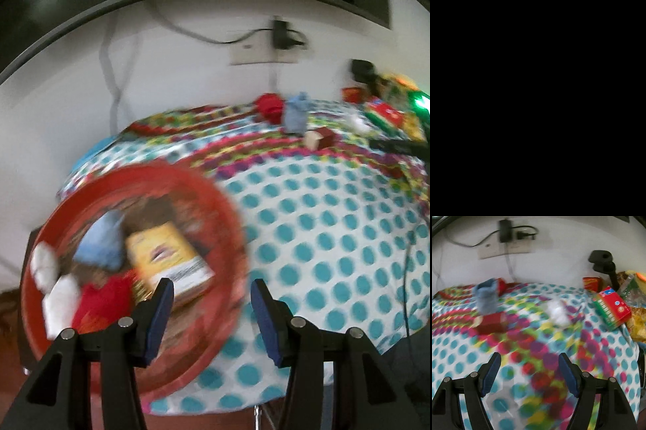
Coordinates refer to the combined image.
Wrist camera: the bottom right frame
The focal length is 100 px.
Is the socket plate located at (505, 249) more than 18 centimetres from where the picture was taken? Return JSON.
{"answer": true}
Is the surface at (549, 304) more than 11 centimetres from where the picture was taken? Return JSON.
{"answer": true}
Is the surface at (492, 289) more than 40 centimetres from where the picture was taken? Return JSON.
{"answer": false}
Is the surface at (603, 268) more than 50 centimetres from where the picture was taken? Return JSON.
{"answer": false}
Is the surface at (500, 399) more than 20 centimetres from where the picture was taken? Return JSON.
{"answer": false}
